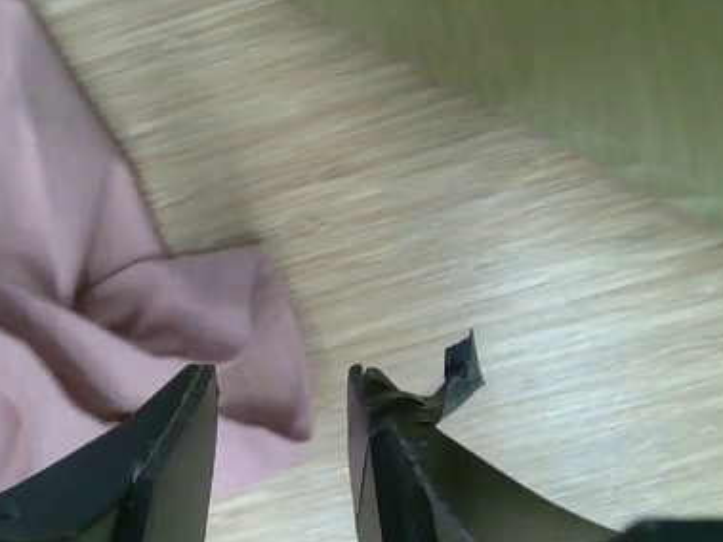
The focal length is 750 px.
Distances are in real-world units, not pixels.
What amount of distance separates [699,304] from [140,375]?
0.577 feet

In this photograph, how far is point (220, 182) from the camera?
9.24 inches

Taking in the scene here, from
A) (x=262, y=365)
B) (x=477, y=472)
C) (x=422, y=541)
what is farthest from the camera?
(x=262, y=365)

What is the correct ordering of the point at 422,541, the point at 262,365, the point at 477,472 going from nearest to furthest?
the point at 422,541 → the point at 477,472 → the point at 262,365

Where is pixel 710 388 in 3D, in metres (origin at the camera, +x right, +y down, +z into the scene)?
(0.112, 0.038, 0.249)

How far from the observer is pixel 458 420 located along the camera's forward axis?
0.245 m

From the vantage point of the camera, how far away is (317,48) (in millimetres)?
233

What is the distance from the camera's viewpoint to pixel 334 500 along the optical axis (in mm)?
246

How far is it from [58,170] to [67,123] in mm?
15

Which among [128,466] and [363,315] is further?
[363,315]

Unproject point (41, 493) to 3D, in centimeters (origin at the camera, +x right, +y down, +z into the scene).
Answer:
(-3.5, 2.5, 7.9)

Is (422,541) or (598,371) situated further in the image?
(598,371)

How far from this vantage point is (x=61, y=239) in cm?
22.5

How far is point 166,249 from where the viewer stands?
0.775 ft

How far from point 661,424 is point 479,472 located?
0.175 metres

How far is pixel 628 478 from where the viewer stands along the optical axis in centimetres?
25.0

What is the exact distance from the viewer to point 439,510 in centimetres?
8.1

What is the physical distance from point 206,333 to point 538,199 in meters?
0.111

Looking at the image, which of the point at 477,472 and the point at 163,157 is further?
the point at 163,157

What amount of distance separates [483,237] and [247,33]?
0.097m

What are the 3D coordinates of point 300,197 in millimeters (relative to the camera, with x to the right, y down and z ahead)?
(-20, -23, 236)

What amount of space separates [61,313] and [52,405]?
2.7 cm

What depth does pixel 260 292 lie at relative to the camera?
22.8 cm
